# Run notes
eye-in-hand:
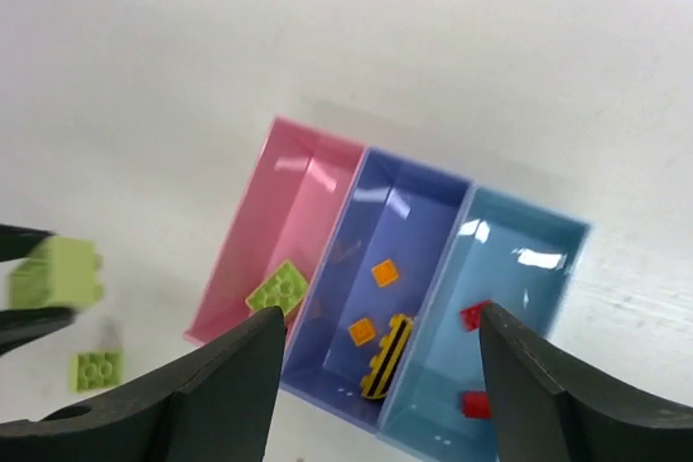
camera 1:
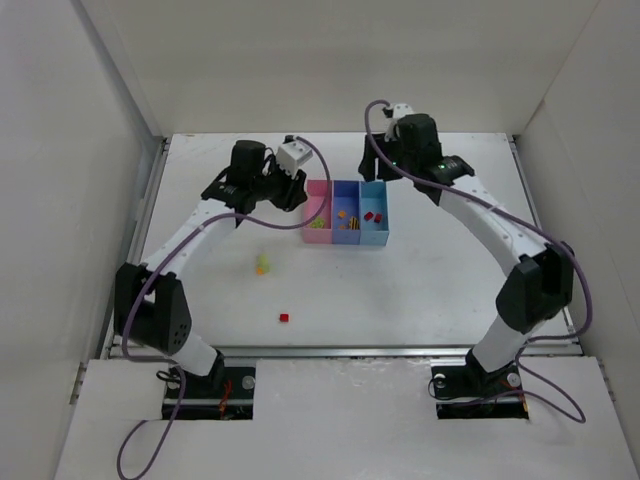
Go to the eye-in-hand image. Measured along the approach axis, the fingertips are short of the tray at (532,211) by 13.7 centimetres.
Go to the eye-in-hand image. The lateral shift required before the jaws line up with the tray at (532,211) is 8.9 centimetres to the right.
